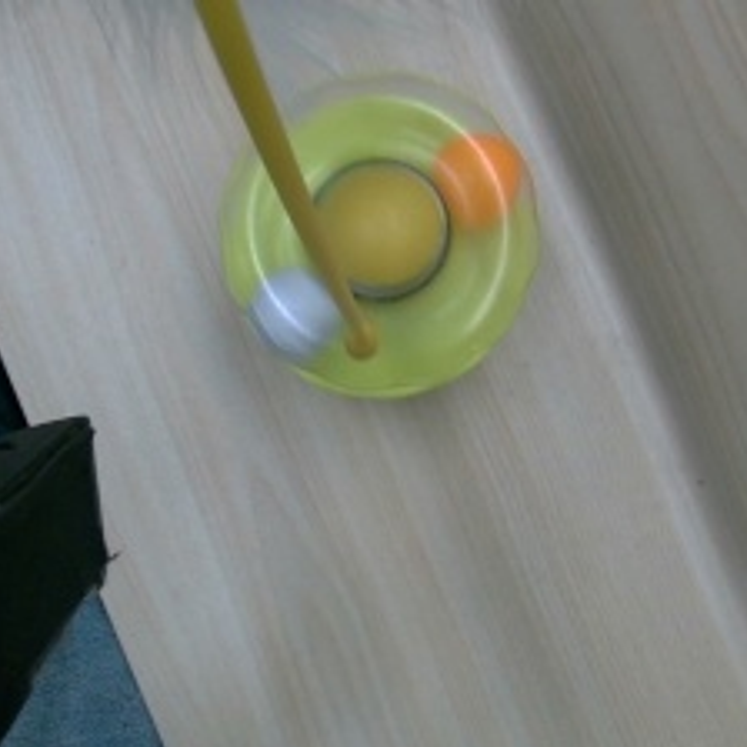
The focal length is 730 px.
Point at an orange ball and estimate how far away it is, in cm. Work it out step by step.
Location: (478, 175)
Opposite edges: (478, 135), (478, 228)
Span in the image = 228 − 135 = 93 px
Physical span ≈ 2.3 cm
Depth = focal length × physical span / span in the image = 730 × 2.3 / 93 = 18.1 cm
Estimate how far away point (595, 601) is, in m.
0.243
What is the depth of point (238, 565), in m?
0.243
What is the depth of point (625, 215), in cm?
24.2
